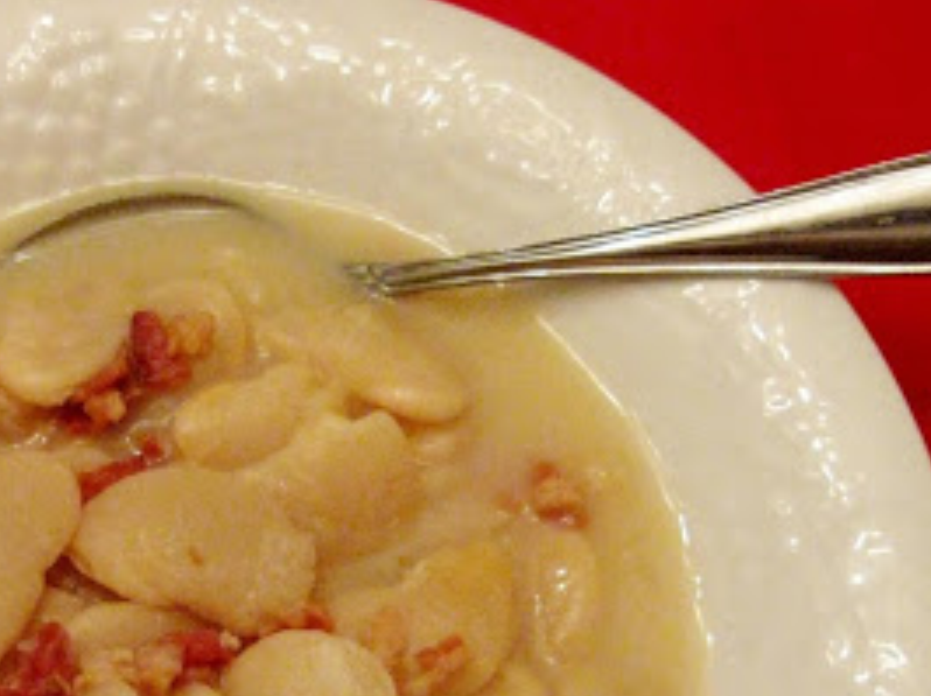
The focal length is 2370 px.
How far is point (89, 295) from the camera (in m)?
0.34
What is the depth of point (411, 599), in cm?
31.1
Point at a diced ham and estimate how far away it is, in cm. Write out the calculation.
Position in the image: (138, 368)
Edges: (64, 424), (211, 316)
Size in pixels = sqrt((211 - 64)^2 + (424 - 316)^2) = 182 px
True size: about 2.5 cm
Depth = focal length * true size / size in pixels = 2370 * 2.5 / 182 = 32.6 cm
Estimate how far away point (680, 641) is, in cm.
31.7
